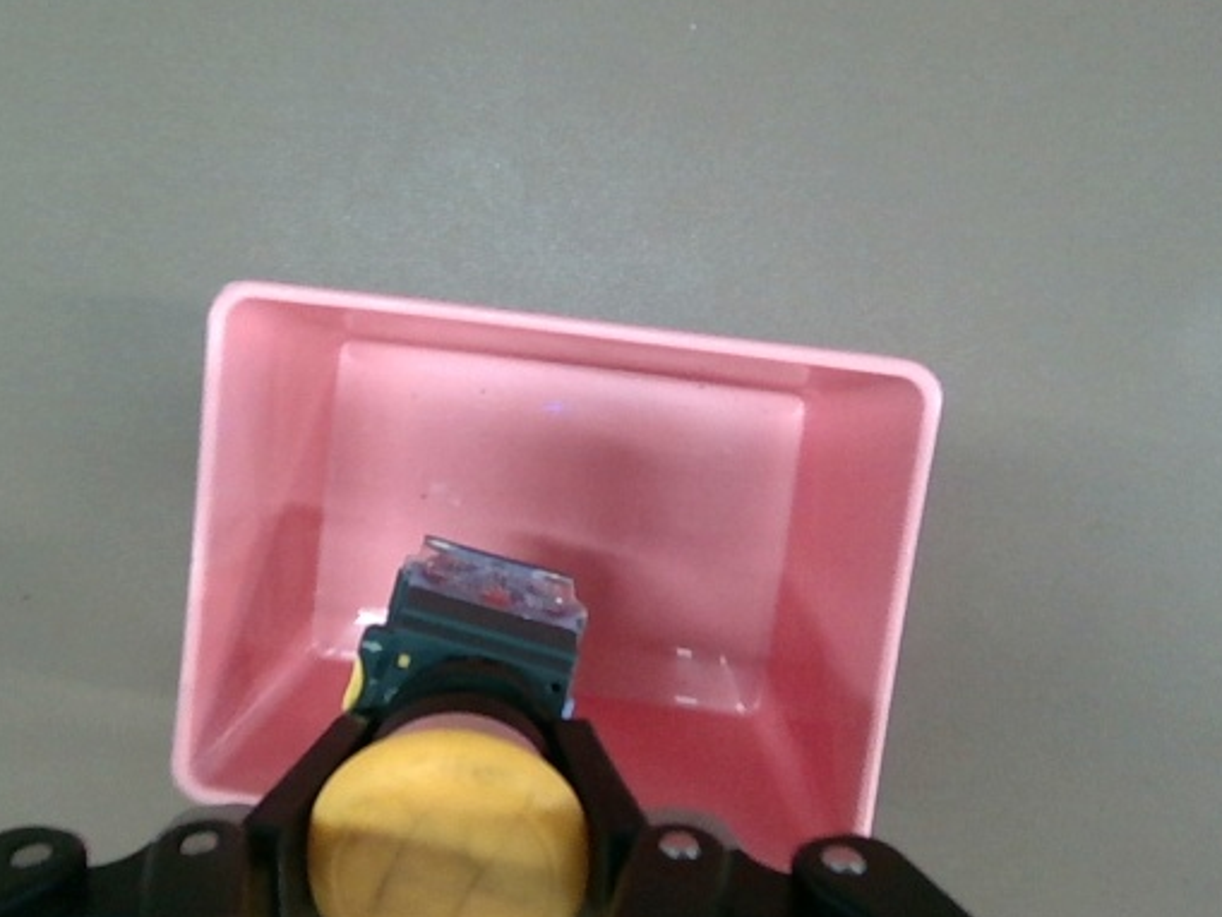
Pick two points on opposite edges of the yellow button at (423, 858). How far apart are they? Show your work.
Actual size ≈ 3.6 cm
Edges: (310, 858), (586, 858)
Size in pixels = 586 - 310 = 276 px
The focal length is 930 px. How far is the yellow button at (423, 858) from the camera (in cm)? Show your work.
Distance = focal length · actual size / size in pixels = 930 · 3.6 / 276 = 12.1 cm
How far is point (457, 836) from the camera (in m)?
0.121
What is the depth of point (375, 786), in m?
0.120
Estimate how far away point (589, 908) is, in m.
0.105
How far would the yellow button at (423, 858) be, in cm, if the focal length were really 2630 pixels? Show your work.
Distance = focal length · actual size / size in pixels = 2630 · 3.6 / 276 = 34.3 cm
